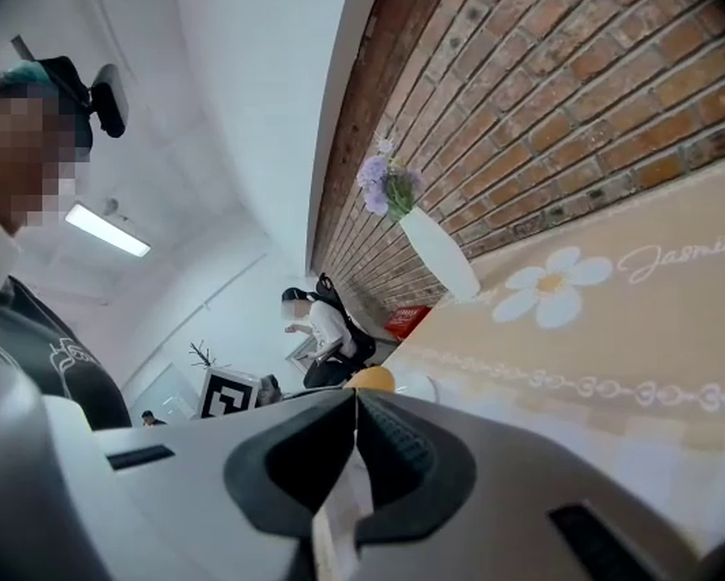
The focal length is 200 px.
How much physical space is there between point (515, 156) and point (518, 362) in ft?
1.62

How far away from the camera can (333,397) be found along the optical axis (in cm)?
9.5

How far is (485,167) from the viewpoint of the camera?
18.28 inches

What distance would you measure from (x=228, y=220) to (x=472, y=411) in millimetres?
3828

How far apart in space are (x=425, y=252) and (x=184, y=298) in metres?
3.58

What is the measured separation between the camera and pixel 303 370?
111.44 inches

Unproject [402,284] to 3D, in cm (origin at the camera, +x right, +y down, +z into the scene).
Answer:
(25.4, -3.8, 128.3)

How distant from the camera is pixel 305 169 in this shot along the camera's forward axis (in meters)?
0.89

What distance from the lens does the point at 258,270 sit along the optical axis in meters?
2.97

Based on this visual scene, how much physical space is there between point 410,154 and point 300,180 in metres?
0.65

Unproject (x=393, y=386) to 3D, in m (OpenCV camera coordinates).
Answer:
(0.043, 0.132, 0.268)

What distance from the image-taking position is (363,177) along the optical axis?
0.34 m

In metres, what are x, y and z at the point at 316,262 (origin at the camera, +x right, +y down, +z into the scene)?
(-0.577, -0.354, 2.549)

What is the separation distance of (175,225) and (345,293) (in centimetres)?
267.5

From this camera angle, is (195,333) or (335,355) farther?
(195,333)

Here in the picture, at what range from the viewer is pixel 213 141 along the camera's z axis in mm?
1682

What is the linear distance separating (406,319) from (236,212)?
3305mm

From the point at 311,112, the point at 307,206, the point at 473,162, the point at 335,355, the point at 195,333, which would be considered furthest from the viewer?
the point at 195,333

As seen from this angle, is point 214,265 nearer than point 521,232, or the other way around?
point 521,232

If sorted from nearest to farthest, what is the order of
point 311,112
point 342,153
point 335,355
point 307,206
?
point 311,112 → point 342,153 → point 307,206 → point 335,355

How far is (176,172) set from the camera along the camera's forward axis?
1.64 metres

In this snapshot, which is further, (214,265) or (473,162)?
(214,265)

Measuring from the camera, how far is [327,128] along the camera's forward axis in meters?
0.66
